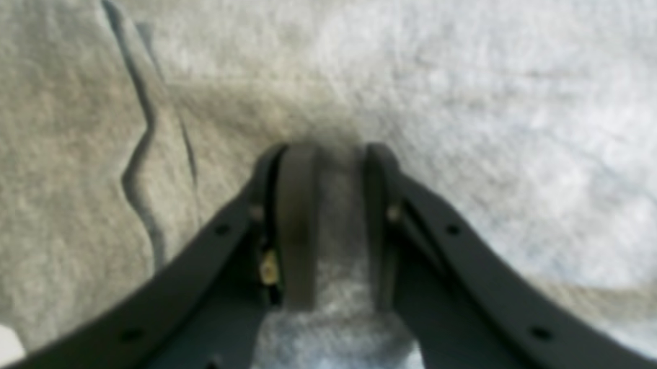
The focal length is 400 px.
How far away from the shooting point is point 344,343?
0.120 m

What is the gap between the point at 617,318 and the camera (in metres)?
0.110

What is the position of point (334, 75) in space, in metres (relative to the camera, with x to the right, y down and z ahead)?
(0.002, -0.032, 0.119)

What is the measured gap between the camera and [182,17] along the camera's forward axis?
127 millimetres

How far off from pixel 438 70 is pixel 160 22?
0.291ft

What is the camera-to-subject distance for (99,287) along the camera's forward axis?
0.429 feet

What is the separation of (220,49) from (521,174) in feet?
0.321

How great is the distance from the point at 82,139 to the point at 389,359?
121 mm

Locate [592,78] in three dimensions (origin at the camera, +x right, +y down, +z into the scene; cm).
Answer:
(7.5, -3.0, 11.0)

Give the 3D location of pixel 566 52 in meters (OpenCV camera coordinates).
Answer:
(0.068, -0.038, 0.112)

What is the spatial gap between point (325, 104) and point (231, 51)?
3.3 cm

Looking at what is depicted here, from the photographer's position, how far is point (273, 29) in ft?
0.398

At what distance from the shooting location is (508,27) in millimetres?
114

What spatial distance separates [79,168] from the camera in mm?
132

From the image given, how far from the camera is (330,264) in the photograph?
123 mm

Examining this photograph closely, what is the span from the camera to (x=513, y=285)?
6.4 cm

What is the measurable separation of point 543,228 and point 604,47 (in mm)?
55

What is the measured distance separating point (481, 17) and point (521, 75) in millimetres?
20
